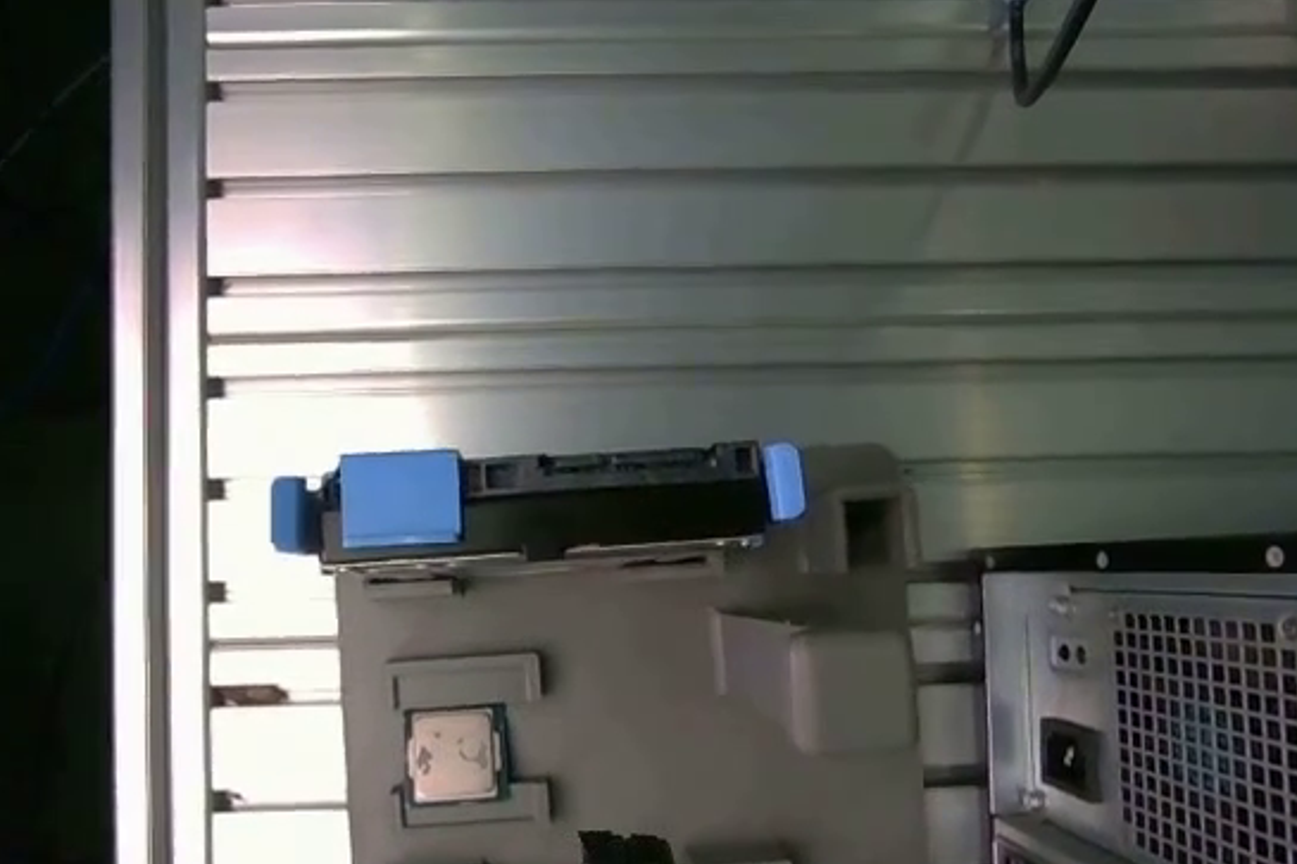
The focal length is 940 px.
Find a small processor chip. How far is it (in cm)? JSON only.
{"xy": [453, 758], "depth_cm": 34.2}
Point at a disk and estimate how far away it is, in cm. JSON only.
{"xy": [536, 508], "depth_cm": 21.0}
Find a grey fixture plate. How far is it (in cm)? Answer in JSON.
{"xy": [610, 720], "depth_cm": 35.3}
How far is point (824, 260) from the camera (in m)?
0.37
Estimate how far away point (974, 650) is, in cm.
36.6
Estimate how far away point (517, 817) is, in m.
0.34
